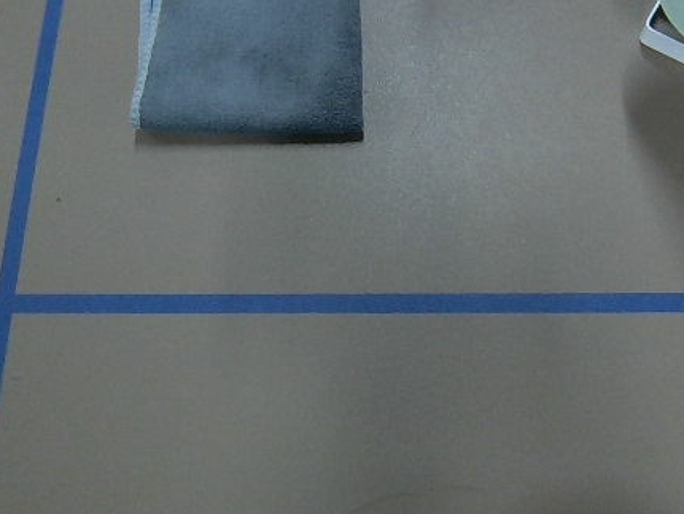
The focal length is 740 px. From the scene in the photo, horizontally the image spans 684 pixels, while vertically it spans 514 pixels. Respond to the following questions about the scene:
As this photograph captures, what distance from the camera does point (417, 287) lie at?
375mm

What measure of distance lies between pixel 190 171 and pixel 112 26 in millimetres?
103

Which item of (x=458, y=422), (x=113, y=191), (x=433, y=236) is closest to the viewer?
(x=458, y=422)

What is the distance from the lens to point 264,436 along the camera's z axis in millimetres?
364

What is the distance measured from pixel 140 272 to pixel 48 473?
0.11m

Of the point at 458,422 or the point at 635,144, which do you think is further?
the point at 635,144

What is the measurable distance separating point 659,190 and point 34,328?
1.087ft

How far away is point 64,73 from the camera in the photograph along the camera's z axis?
42.7 centimetres

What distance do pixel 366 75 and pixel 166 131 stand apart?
4.49 inches

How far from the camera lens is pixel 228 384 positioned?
0.37 meters

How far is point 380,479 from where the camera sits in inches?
13.87

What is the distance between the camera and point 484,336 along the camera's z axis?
36.4 cm

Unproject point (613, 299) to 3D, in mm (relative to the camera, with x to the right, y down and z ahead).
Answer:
(137, 22, 362)

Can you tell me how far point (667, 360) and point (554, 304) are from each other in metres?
0.06

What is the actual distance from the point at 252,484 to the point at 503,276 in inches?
6.31

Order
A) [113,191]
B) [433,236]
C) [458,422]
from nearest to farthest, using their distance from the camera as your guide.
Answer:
1. [458,422]
2. [433,236]
3. [113,191]

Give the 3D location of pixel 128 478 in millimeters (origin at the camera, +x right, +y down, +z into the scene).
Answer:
(-103, 107, 366)

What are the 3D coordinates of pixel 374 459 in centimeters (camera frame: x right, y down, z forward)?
(1.6, 9.7, 35.5)

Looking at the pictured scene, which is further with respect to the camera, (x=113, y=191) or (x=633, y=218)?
(x=113, y=191)

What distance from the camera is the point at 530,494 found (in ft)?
1.13

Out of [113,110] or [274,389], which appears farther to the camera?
[113,110]

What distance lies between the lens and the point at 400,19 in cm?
41.5

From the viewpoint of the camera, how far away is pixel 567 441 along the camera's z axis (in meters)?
0.35
